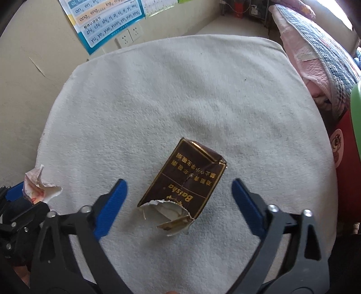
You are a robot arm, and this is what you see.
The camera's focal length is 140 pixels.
Q1. Which sits further from the lens, the flattened brown box at (187, 181) or the point at (91, 101)? Answer in JSON.
A1. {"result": "point at (91, 101)"}

Q2. Which sits further from the lens, the point at (135, 182) or the point at (92, 133)? Answer in JSON.
A2. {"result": "point at (92, 133)"}

Q3. Which sits further from the lens, the point at (284, 57) or the point at (227, 101)? Answer in JSON.
A3. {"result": "point at (284, 57)"}

Q4. Is the point at (104, 182) nearer than 4 in to the camera or not? Answer in JSON.
A4. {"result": false}

Q5. So how far away from us is the point at (91, 188) in this picture? Report lengths in inches. Answer in JSON.
A5. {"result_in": 5.5}

Q6. Estimate the distance that separates the point at (92, 133) and the flattened brown box at (187, 181). Report lengths in inches. Answer in JSON.
A6. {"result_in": 5.8}

